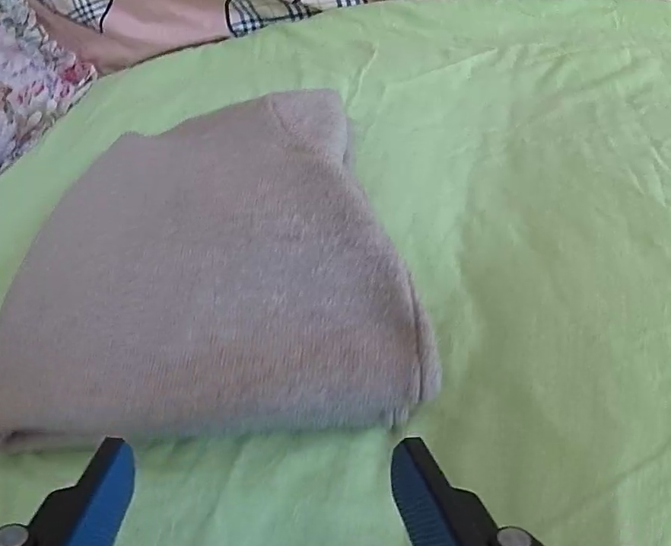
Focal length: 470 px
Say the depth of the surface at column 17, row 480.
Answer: About 18.6 centimeters from the camera.
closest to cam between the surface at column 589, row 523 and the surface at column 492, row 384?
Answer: The surface at column 589, row 523, by the look of it.
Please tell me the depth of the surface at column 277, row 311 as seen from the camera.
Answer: I'd say 20.1 centimeters.
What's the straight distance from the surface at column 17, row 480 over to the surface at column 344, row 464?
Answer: I'd say 17.2 centimeters.
